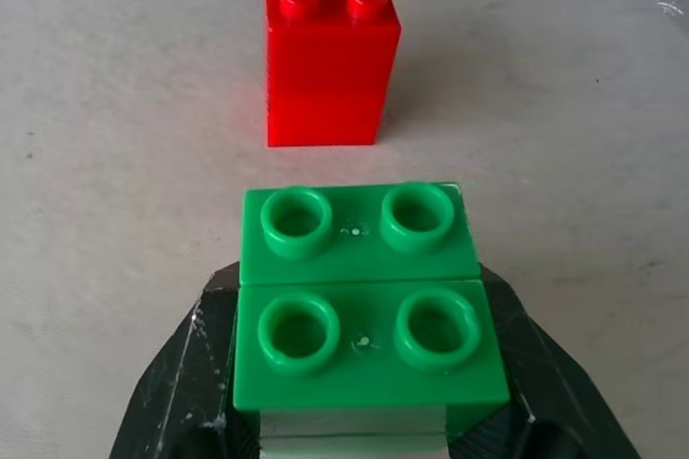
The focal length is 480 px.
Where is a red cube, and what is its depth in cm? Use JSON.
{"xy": [335, 28], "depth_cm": 11.0}
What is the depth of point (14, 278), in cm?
11.6
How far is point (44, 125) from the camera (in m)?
0.14
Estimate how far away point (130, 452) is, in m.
0.06
